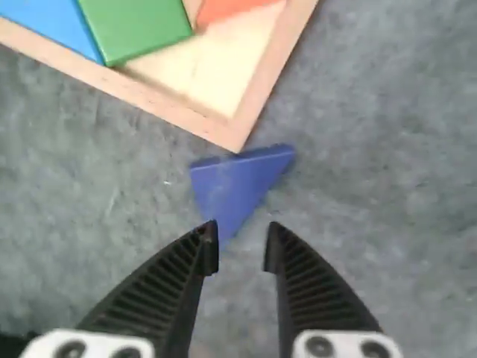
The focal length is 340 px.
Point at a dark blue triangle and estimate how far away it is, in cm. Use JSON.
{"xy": [236, 183], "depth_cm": 15.4}
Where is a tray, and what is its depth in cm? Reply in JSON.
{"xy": [267, 85], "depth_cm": 13.6}
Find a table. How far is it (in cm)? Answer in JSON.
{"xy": [387, 148], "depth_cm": 15.5}
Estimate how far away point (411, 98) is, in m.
0.146
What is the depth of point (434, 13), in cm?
13.3
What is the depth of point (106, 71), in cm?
13.2
